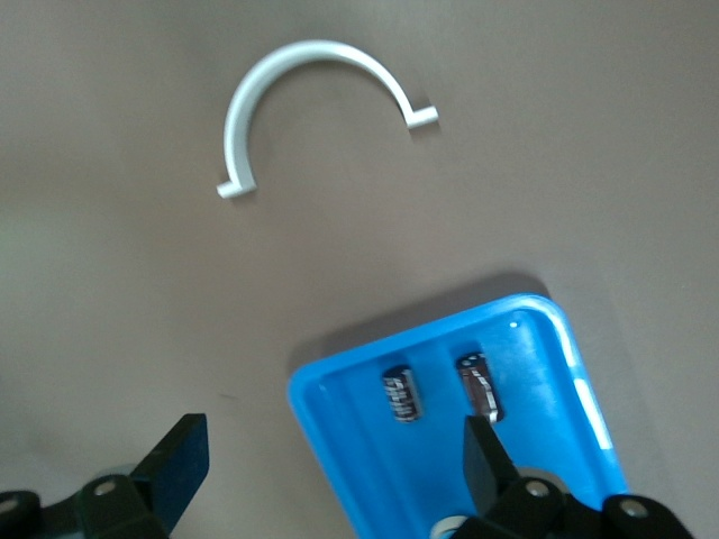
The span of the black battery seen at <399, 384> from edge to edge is 2.7cm.
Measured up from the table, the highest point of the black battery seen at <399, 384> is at 3.1cm.
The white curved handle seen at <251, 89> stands 2.6cm high.
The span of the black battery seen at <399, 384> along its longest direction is 5.2cm.
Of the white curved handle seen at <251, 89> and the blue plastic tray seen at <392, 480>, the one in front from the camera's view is the white curved handle.
